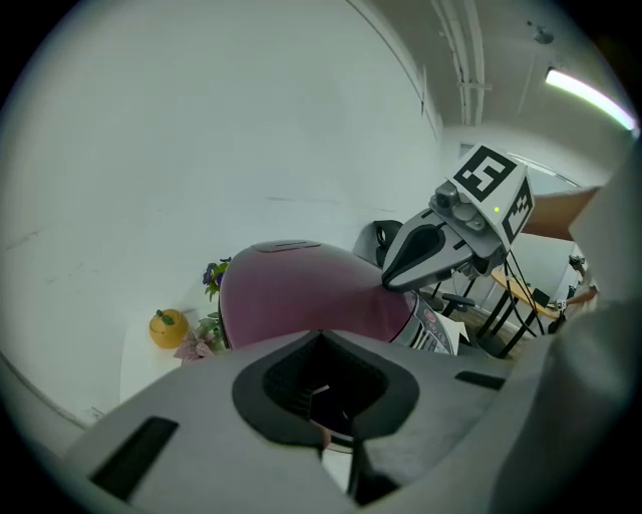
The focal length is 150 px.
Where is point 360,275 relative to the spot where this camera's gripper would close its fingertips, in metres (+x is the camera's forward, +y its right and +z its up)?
(0.080, 0.045, 0.029)

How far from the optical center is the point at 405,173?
0.986m

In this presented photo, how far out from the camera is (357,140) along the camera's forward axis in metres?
0.552

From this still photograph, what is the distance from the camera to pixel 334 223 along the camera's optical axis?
2.139 ft

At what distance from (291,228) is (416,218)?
0.399 metres

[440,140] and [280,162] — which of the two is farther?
[440,140]

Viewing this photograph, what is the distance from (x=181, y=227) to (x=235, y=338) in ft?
1.095

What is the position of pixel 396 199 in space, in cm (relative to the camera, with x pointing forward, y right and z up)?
(100.6, 56.6, 42.3)

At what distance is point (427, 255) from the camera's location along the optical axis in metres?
0.161

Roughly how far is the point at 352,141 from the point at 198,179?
0.583 metres

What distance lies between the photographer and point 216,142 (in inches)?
10.27

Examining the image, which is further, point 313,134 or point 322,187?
point 322,187

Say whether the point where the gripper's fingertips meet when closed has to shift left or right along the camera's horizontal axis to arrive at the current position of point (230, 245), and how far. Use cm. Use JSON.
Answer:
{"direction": "left", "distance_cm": 25.7}

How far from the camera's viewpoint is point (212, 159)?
0.896 ft

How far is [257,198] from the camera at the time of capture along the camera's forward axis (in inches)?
15.41

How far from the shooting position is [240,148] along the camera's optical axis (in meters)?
0.304

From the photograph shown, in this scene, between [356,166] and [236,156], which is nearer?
[236,156]

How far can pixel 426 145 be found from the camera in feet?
3.790

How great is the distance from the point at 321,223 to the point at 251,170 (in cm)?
32.6

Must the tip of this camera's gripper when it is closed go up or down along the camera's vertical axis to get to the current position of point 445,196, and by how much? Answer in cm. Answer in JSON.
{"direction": "up", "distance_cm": 12.3}

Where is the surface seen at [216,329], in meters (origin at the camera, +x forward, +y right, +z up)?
(0.256, -0.211, -0.149)

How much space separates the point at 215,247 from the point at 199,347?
0.823ft

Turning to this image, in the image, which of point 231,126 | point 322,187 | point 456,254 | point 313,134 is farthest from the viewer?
point 322,187

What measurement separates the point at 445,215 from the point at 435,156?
2.285 m

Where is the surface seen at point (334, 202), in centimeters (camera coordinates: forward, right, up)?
(60.3, 6.1, 22.5)

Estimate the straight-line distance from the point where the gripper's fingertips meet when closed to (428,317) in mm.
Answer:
136

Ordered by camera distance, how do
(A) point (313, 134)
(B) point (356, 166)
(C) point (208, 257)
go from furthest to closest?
(B) point (356, 166), (A) point (313, 134), (C) point (208, 257)
